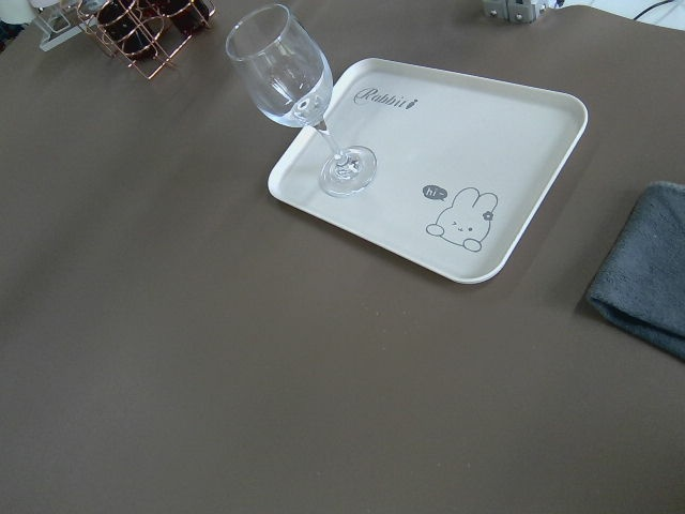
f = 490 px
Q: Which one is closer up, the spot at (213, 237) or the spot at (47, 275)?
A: The spot at (213, 237)
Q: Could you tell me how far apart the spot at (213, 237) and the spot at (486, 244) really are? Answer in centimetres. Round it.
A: 33 cm
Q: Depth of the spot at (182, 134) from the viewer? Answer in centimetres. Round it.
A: 74 cm
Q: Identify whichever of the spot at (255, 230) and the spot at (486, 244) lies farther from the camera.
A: The spot at (255, 230)
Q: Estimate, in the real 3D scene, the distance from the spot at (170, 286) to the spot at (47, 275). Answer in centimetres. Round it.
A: 25 cm
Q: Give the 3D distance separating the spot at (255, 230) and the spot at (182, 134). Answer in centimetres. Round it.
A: 26 cm
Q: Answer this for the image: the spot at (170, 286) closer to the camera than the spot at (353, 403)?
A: No
